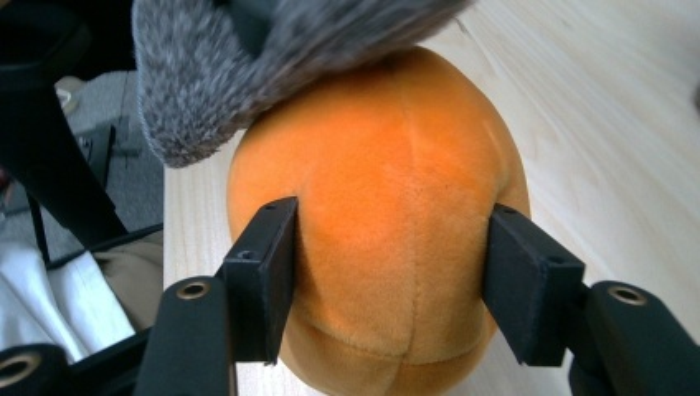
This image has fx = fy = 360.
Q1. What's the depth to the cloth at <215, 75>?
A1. Approximately 114 mm.

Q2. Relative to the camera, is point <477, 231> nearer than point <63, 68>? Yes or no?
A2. Yes

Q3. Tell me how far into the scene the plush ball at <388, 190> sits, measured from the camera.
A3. The depth is 82 mm.

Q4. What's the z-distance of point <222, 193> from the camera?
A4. 237 mm, roughly.

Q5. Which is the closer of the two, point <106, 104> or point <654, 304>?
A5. Point <654, 304> is nearer.

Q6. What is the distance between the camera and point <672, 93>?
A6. It's about 249 mm away.

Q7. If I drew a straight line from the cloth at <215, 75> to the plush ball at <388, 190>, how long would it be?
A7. Roughly 71 mm in a straight line.

